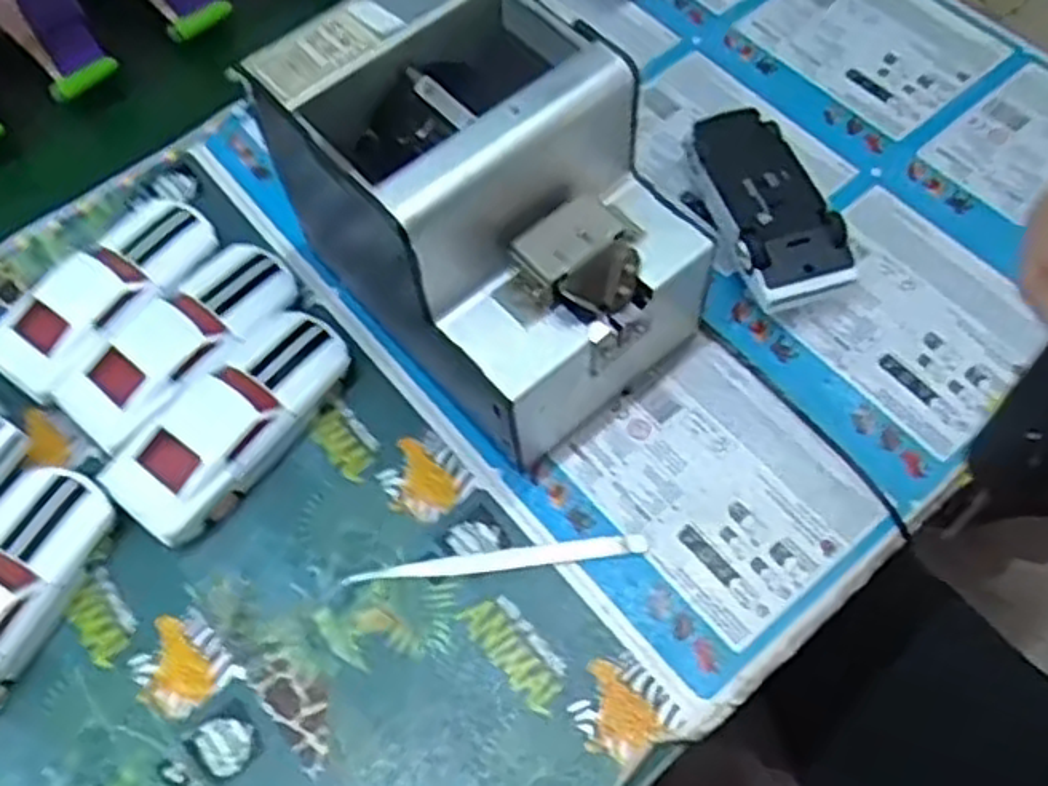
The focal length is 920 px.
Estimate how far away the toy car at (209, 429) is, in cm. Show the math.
Opposite edges: (133, 519), (328, 325)
Real size ≈ 13.7 cm
Size in pixels = √((328 − 133)² + (519 − 325)²) = 275 px
Distance from the camera = focal length × real size / size in pixels = 920 × 13.7 / 275 = 45.8 cm
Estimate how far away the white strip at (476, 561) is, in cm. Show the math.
Opposite edges: (344, 580), (647, 543)
Real size ≈ 14.3 cm
Size in pixels = √((647 − 344)² + (580 − 543)²) = 305 px
Distance from the camera = focal length × real size / size in pixels = 920 × 14.3 / 305 = 43.1 cm
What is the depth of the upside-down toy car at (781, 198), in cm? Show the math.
Opposite edges: (728, 110), (803, 299)
Real size ≈ 10.8 cm
Size in pixels = √((803 − 728)² + (299 − 110)²) = 203 px
Distance from the camera = focal length × real size / size in pixels = 920 × 10.8 / 203 = 48.9 cm
